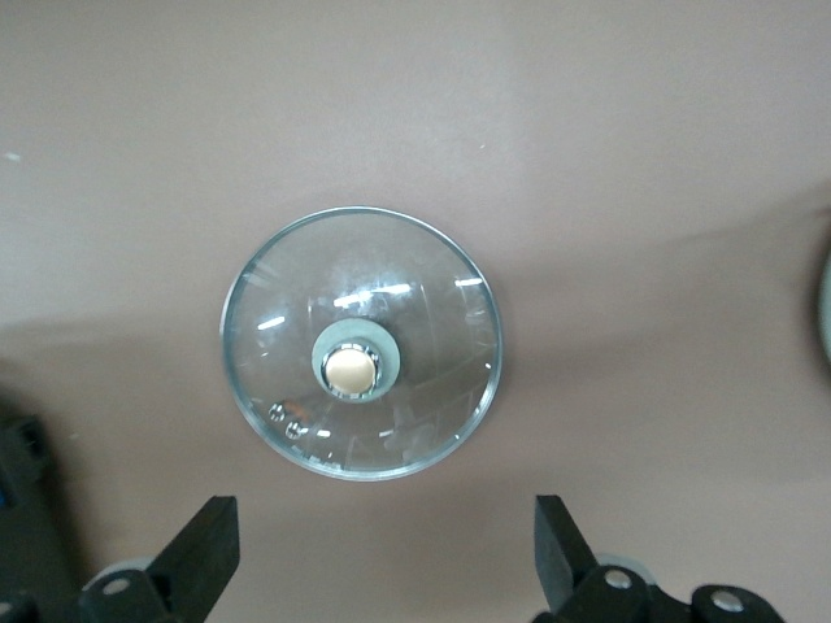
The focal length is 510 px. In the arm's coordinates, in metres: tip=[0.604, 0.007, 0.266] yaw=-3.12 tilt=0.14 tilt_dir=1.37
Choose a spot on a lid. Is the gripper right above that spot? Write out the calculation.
Lid: at (361, 336)
Where the gripper would land: (417, 318)
Gap right in the picture: about -0.042 m
Gap up in the picture: about -0.006 m
Picture right, in the arm's axes = (cos(yaw), sin(yaw)) = (cos(-3.12), sin(-3.12)) = (-1.000, -0.022)
Picture up, in the arm's axes = (-sin(yaw), cos(yaw)) = (0.022, -1.000)
Move = gap right * picture right + gap up * picture up = -0.042 * (-1.000, -0.022) + (-0.006) * (0.022, -1.000) = (0.042, 0.007) m
Goal = tip + move = (0.604, 0.007) + (0.042, 0.007) = (0.646, 0.014) m
Distance to move = sqrt(0.042^2 + 0.007^2) = 0.043 m
Lined up (within 0.02 m)? 0.043 >= 0.02, so no
